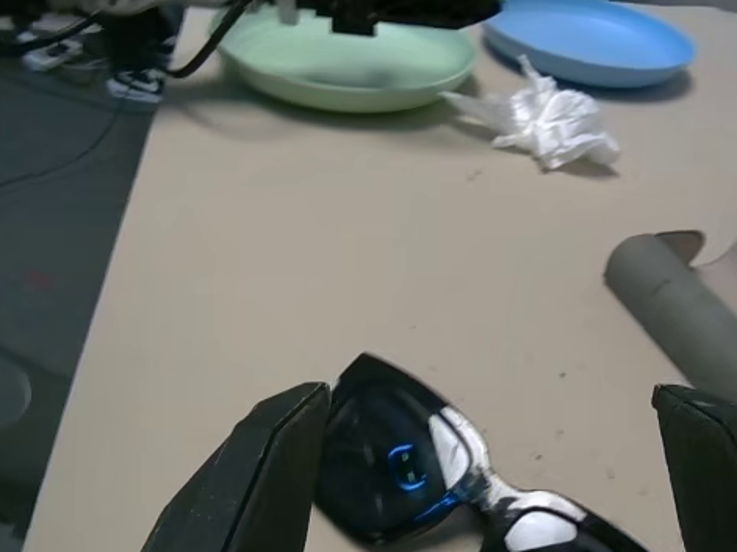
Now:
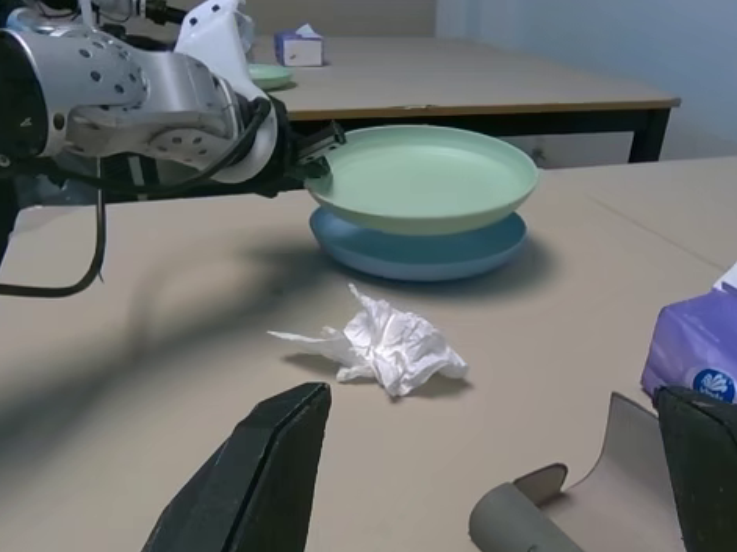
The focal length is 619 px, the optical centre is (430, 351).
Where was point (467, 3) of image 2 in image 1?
out of view
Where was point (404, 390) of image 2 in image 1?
[556, 163]
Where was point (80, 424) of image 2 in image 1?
[269, 131]
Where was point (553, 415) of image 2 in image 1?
[692, 211]
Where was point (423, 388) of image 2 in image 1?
[574, 165]
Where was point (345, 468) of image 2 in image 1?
[497, 208]
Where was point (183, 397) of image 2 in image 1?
[357, 130]
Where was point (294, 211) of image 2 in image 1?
hidden
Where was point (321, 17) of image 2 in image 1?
out of view
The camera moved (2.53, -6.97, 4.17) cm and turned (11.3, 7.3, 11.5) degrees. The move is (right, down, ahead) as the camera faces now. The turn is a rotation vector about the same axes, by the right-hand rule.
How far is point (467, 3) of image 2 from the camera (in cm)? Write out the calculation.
Match in image 1: out of view, so can't triangulate
Depth: about 274.2 cm
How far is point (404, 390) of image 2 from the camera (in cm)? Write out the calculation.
Match in image 1: (556, 163)
Lens distortion: small
Corrected for the turn = (556, 163) rotated by (-11.3, -7.3, -11.5) degrees = (447, 279)
Disparity in y = 279 - 390 = -111 px
Pixels from centre = 279 - 351 = -72 px
Depth = (focal length * move down - pixels from centre * move ahead) / disparity = (619 * (-6.97) - (-72) * 4.17) / (-111) = (-4314.43 - (-300.24)) / (-111) = -4014.19 / (-111) = 36.2 cm
